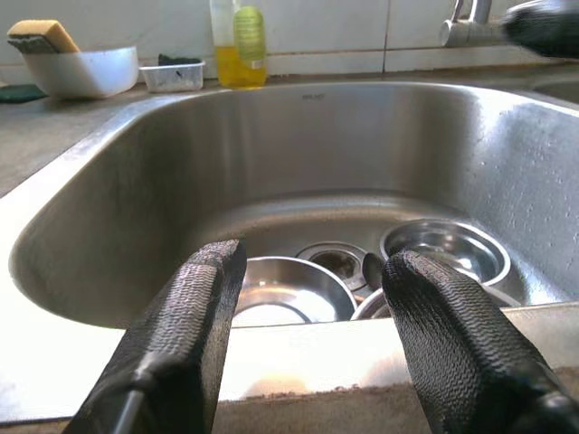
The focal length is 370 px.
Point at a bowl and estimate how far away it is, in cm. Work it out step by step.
Location: (85, 74)
Edge pixels: (79, 51), (83, 98)
Span in the image = √((83 - 79)² + (98 - 51)²) = 47 px
Physical span ≈ 5.5 cm
Distance = focal length · physical span / span in the image = 370 · 5.5 / 47 = 43.3 cm
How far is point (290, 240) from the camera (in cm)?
53.0
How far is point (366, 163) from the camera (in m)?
0.557
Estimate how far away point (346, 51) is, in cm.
54.7
